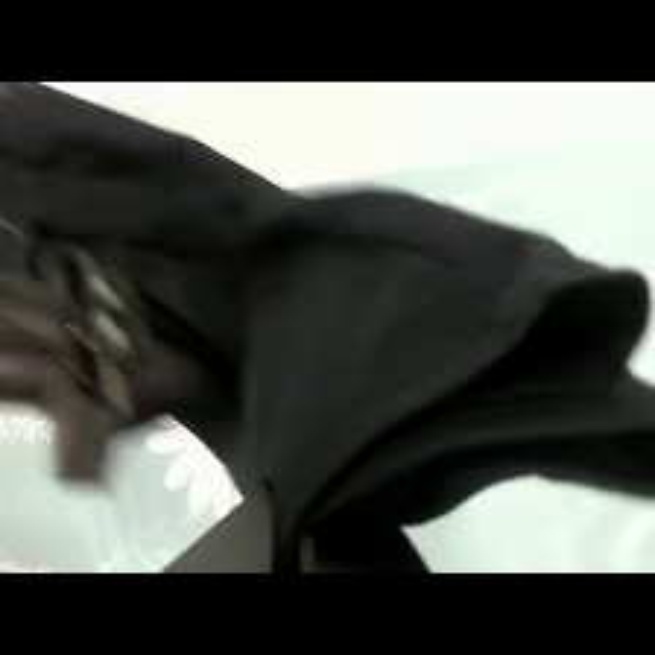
Along the camera's viewing axis, the surface at (171,103) is 42.1 cm out.
The depth at the surface at (562,153) is 32.9 cm.
Checking the surface at (545,214) against the surface at (252,153), the one with less depth is the surface at (545,214).
Relative to the camera, the surface at (542,185) sits at a depth of 33.4 cm.
From the viewpoint of this photo, the surface at (495,165) is 34.3 cm away.
The image puts the surface at (293,165) at a depth of 39.0 cm.
